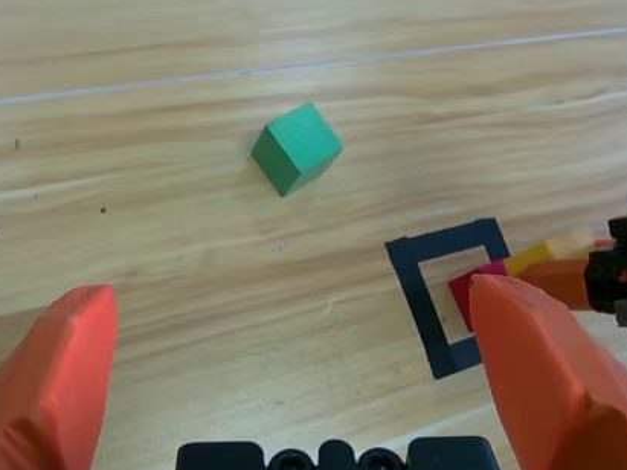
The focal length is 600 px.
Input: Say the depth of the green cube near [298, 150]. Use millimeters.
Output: 398 millimeters
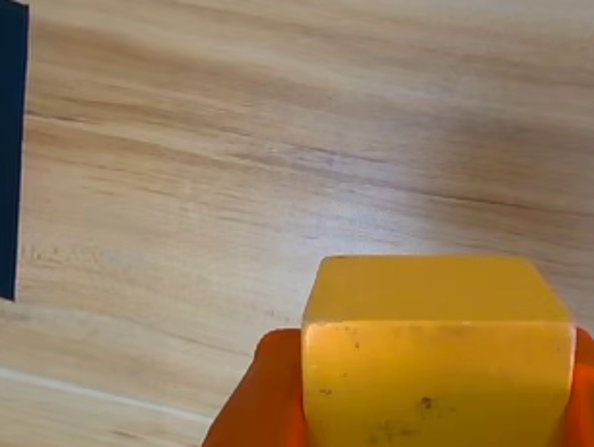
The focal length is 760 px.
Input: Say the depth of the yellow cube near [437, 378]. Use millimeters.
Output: 113 millimeters
